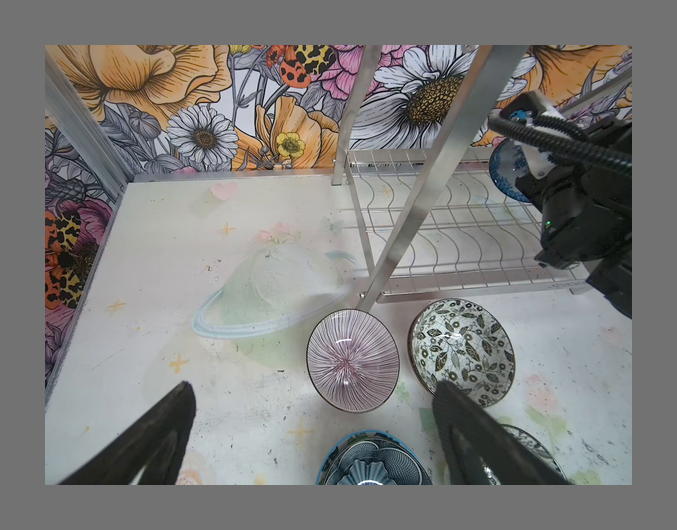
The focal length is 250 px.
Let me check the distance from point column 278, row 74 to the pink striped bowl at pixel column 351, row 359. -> Approximately 43.8 centimetres.
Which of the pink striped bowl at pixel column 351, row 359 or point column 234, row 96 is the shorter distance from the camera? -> The pink striped bowl at pixel column 351, row 359.
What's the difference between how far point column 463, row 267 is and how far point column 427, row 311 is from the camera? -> Approximately 12.6 centimetres.
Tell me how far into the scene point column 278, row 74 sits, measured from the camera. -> Approximately 39.5 centimetres.
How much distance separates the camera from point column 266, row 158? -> Approximately 52.1 centimetres.
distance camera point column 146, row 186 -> Approximately 45.6 centimetres.
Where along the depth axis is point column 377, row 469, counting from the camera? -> Approximately 28.6 centimetres.
